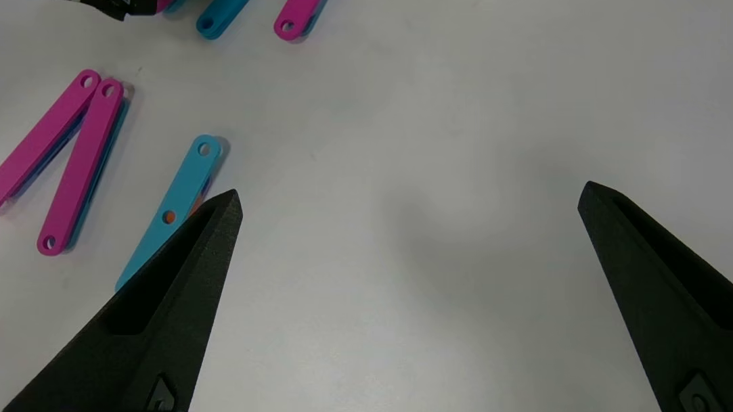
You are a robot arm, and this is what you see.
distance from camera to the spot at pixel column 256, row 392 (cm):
26.4
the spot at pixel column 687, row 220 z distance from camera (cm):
24.7
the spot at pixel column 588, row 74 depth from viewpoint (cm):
27.5
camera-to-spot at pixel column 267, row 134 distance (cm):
30.1
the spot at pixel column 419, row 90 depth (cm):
29.1
